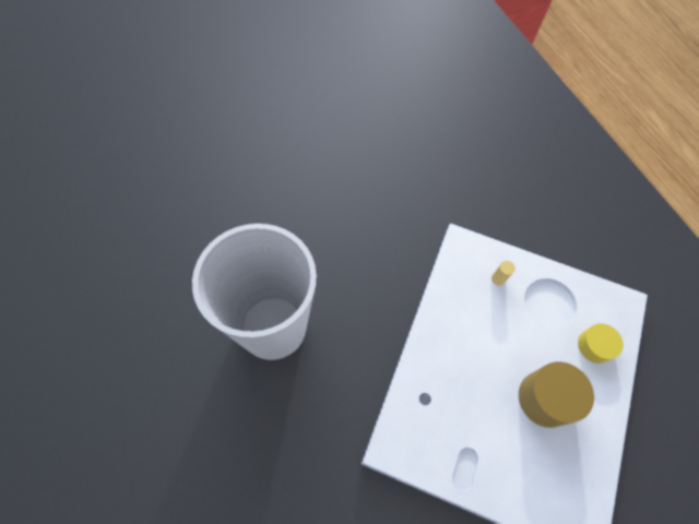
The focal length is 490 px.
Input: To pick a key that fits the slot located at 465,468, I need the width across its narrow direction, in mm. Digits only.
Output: 13
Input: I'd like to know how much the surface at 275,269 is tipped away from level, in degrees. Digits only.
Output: 84
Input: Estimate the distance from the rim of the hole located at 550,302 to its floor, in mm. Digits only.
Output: 5
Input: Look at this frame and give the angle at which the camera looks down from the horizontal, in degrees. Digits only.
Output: 65
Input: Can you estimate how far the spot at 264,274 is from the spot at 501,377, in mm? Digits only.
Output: 176
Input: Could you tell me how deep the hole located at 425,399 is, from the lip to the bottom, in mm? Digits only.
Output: 10
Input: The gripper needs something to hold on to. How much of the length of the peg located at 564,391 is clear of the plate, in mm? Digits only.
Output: 29
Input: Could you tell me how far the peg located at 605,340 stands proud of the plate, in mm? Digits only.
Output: 13
